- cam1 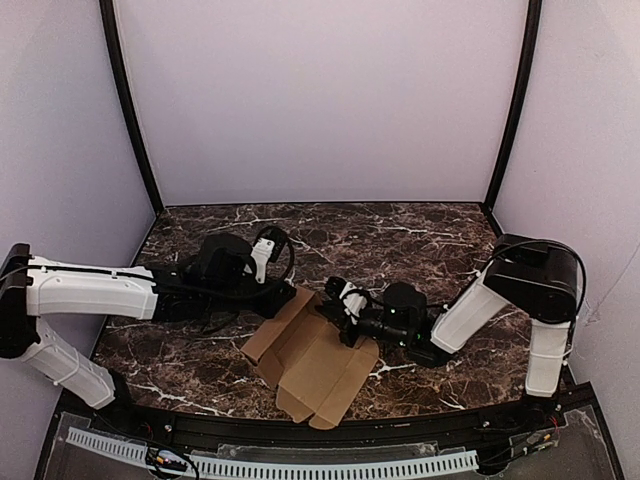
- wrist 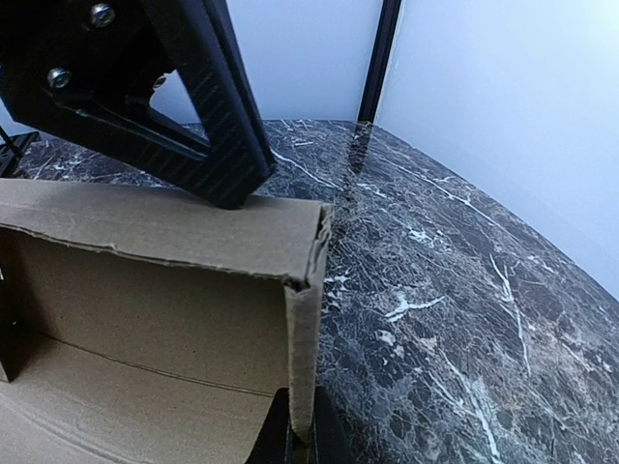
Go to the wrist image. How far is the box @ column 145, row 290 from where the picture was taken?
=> 12.5 cm.
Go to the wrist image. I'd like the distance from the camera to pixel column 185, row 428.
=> 12.6 cm.
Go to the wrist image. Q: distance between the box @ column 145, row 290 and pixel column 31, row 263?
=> 7.2 cm.
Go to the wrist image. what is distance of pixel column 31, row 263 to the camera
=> 12.8 cm.
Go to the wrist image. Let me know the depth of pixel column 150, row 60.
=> 9.2 cm.
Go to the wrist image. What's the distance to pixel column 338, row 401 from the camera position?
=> 18.4 cm.
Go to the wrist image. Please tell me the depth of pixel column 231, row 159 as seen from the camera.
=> 8.6 cm.
